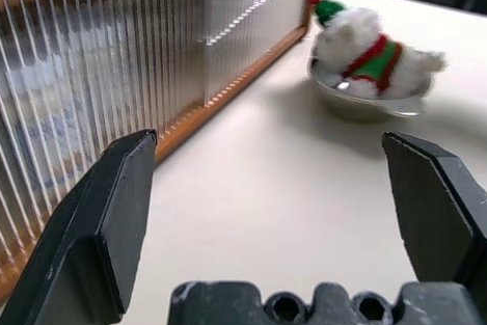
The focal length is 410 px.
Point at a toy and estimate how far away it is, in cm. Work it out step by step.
Location: (362, 64)
Edge pixels: (346, 92), (380, 24)
Apparent span = √((380 − 346)² + (92 − 24)²) = 76 px
True span ≈ 7.6 cm
Distance = focal length × true span / apparent span = 410 × 7.6 / 76 = 41.0 cm
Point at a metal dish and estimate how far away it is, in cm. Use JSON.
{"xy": [351, 107], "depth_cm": 38.0}
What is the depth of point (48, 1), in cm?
20.1
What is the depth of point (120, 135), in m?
0.284
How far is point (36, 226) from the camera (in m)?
0.242
